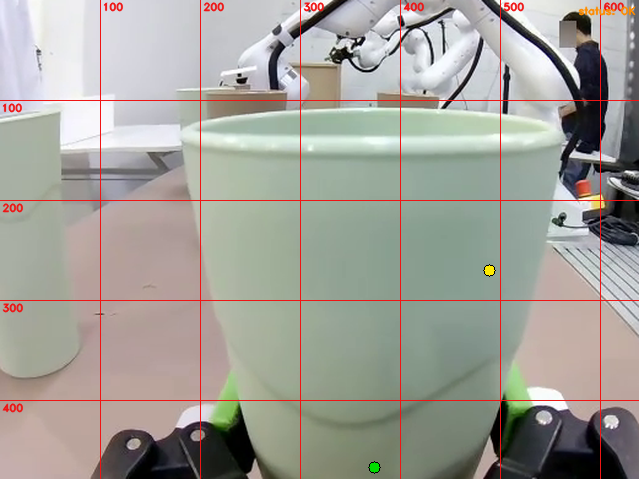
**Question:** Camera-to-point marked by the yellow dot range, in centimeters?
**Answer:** I'd say 6.5 centimeters.

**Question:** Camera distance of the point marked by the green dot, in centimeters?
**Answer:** That's 8.2 centimeters.

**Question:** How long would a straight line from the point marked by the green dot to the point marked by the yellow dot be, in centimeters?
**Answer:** approx 4.8 centimeters

